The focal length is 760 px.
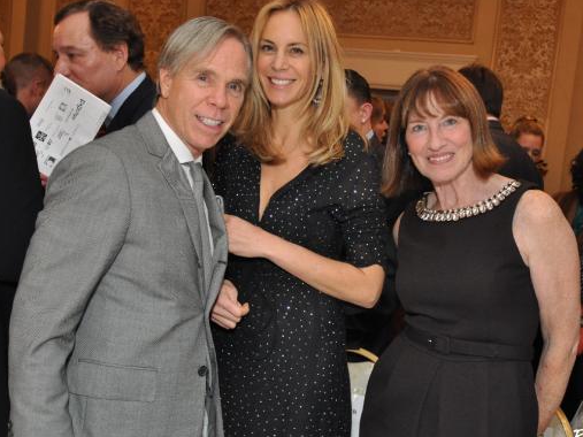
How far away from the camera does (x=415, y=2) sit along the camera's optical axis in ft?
24.3

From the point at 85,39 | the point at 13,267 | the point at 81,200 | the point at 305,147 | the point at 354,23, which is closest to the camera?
the point at 81,200

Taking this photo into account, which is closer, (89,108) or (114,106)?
(89,108)

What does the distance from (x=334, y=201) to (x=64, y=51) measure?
1.58 metres

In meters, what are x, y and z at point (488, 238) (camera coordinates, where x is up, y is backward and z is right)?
(-0.05, -1.97, 0.52)

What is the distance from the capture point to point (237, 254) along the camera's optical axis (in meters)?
1.87

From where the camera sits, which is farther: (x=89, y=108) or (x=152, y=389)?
(x=89, y=108)

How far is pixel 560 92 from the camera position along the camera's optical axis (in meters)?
6.94

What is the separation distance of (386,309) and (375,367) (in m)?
0.56

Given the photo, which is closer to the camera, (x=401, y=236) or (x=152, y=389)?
(x=152, y=389)

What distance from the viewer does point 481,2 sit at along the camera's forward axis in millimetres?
7169

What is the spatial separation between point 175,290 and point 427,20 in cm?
643

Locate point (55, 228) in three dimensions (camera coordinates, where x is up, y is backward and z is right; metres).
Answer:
(-0.02, -1.36, -0.42)

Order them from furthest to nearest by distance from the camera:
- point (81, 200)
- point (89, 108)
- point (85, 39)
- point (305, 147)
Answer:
point (85, 39) > point (89, 108) > point (305, 147) > point (81, 200)

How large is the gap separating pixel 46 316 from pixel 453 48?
6.49 m

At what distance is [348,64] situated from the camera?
24.9 ft

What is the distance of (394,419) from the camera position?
206cm

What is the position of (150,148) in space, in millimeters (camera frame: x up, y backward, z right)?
(143, -1561, -291)

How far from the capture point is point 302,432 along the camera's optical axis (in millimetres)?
1952

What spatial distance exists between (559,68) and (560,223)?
550cm

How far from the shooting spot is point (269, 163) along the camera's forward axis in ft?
6.71

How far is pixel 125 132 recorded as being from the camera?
1576 mm

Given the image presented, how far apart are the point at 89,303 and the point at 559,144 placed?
6228 millimetres
